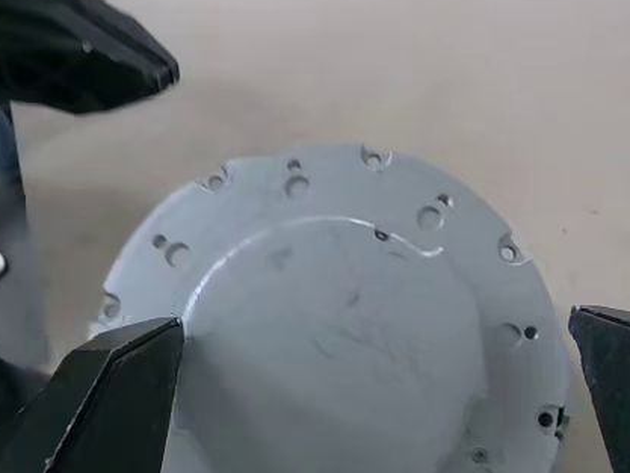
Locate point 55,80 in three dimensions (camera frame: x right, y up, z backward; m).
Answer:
(-0.071, 0.043, -0.163)

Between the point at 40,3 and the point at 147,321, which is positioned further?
the point at 40,3

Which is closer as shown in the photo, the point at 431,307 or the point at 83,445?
the point at 83,445

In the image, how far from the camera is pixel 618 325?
89mm

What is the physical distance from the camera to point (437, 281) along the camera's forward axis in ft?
0.322

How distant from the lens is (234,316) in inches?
3.98

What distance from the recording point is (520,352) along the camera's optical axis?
99 millimetres

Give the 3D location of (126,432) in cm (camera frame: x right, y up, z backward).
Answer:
(-2.4, -2.5, -7.3)

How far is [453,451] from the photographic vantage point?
0.306ft

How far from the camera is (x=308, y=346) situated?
9.8 cm

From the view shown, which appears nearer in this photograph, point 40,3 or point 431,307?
point 431,307

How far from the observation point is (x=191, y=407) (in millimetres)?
100

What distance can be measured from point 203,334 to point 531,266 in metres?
0.058

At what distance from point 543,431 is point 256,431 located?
0.154 ft

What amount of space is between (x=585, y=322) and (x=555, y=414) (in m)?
0.016

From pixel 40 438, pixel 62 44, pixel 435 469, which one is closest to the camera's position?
pixel 40 438

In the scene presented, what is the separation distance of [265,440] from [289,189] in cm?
4.4

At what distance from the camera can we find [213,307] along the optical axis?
102mm

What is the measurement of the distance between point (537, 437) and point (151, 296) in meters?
0.070

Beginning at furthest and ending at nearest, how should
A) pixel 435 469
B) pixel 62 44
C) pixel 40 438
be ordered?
pixel 62 44
pixel 435 469
pixel 40 438

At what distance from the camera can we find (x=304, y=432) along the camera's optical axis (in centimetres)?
9.5

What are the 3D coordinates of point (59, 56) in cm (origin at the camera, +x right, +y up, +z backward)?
(-6.7, 4.7, -15.7)

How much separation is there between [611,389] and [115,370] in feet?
0.234
